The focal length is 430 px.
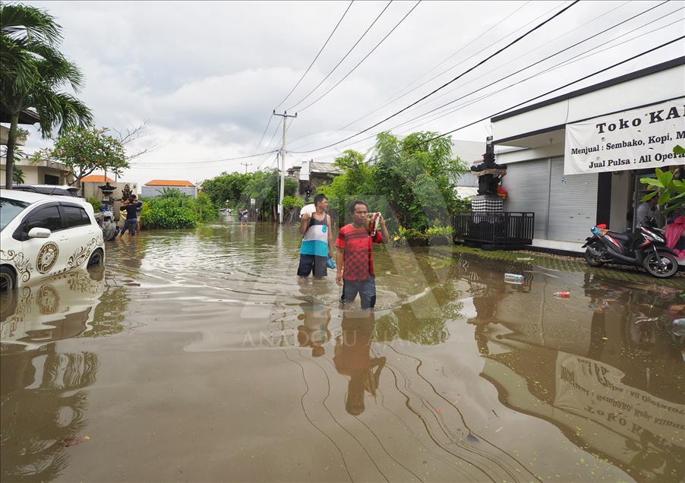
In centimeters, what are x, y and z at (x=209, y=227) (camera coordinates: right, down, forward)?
(-829, -87, 2680)

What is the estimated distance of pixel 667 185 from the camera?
527cm

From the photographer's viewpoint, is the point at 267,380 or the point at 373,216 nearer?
the point at 267,380

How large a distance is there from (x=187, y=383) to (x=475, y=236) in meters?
13.1

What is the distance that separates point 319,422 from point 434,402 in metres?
0.91

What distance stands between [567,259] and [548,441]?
432 inches

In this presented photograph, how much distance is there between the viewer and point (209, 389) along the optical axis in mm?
3277

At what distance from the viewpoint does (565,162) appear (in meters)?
11.8

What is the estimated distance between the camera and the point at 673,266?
348 inches

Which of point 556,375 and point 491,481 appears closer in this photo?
point 491,481

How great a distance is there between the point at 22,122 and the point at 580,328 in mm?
17619

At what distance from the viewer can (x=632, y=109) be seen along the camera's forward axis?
10.0 metres

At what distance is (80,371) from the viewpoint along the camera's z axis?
347cm

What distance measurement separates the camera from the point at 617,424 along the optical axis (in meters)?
2.98

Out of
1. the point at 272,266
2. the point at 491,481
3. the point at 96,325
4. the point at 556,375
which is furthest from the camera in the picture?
the point at 272,266

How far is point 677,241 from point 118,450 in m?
10.9

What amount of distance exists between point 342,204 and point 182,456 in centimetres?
1908

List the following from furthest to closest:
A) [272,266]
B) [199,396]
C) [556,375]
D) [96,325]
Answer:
1. [272,266]
2. [96,325]
3. [556,375]
4. [199,396]

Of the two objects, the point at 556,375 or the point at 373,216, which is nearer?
the point at 556,375

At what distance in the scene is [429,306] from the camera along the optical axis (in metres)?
6.36

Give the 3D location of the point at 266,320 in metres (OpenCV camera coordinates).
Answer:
(-0.93, 0.96, 5.25)

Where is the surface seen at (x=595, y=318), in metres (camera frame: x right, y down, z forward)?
(3.42, 1.04, 5.82)

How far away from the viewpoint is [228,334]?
463cm
